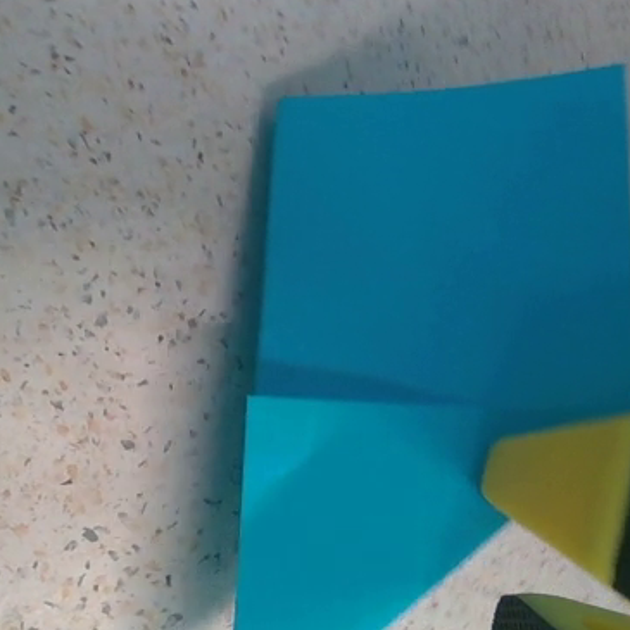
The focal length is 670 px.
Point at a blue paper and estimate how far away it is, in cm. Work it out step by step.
Position in the image: (449, 282)
Edge pixels: (251, 402), (565, 421)
Size in pixels = √((565 − 251)² + (421 − 402)²) = 315 px
Physical size ≈ 8.2 cm
Distance from the camera = focal length × physical size ÷ size in pixels = 670 × 8.2 ÷ 315 = 17.4 cm
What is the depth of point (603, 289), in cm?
18.3
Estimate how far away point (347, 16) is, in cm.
23.8
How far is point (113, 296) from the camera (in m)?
0.186
